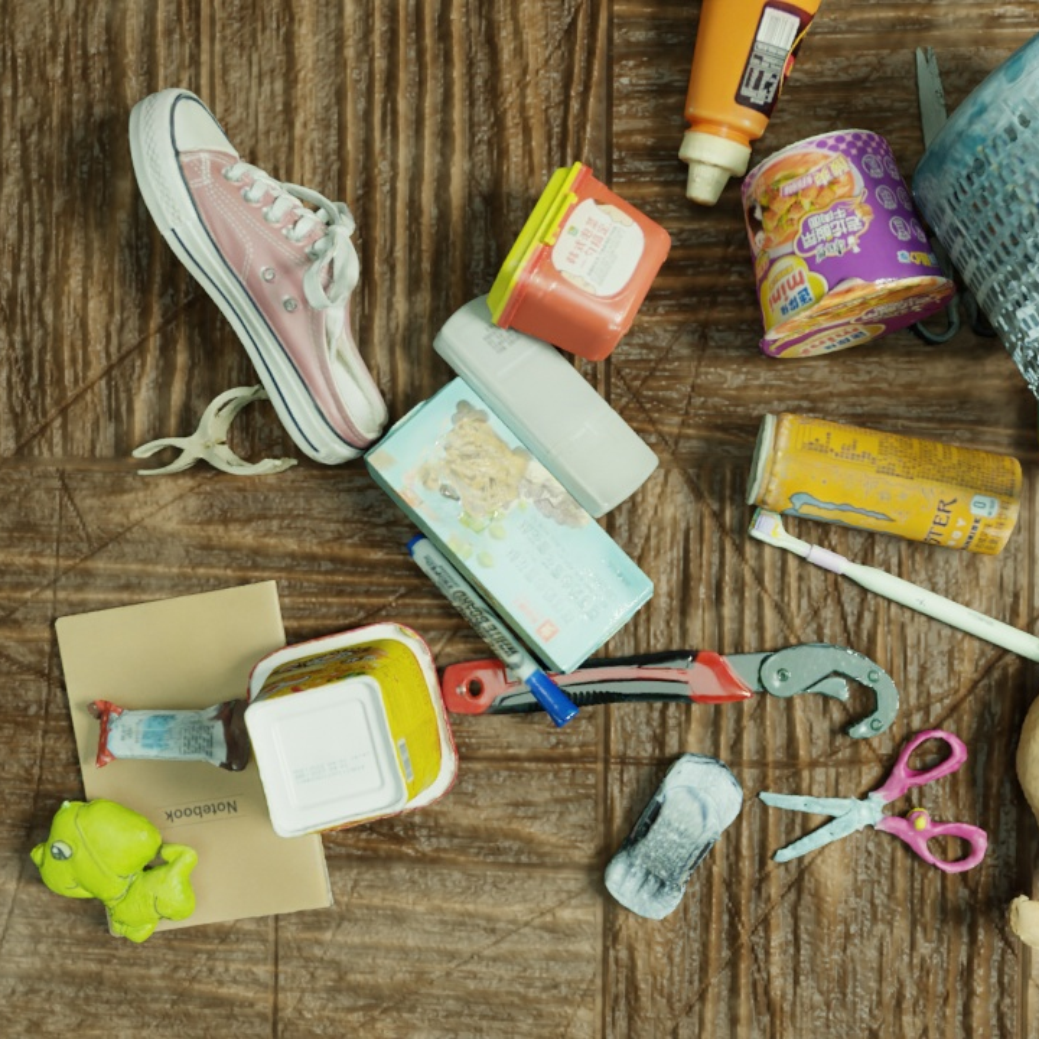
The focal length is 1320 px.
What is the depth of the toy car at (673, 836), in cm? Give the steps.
Endpoints: (720, 761), (626, 908)
True size ≈ 10.5 cm
Size in the image = √((720 − 626)² + (908 − 761)²) = 174 px
Depth = focal length × true size ÷ size in the image = 1320 × 10.5 ÷ 174 = 79.7 cm
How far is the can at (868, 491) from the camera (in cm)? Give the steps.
Endpoints: (754, 456), (1019, 510)
True size ≈ 15.5 cm
Size in the image = √((1019 − 754)² + (510 − 456)²) = 270 px
Depth = focal length × true size ÷ size in the image = 1320 × 15.5 ÷ 270 = 75.8 cm
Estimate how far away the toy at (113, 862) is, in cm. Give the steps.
Endpoints: (51, 820), (190, 915)
True size ≈ 10.5 cm
Size in the image = √((190 − 51)² + (915 − 820)²) = 168 px
Depth = focal length × true size ÷ size in the image = 1320 × 10.5 ÷ 168 = 82.5 cm
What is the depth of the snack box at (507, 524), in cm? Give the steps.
Endpoints: (406, 413), (611, 637)
True size ≈ 17.9 cm
Size in the image = √((611 − 406)² + (637 − 413)²) = 304 px
Depth = focal length × true size ÷ size in the image = 1320 × 17.9 ÷ 304 = 77.7 cm
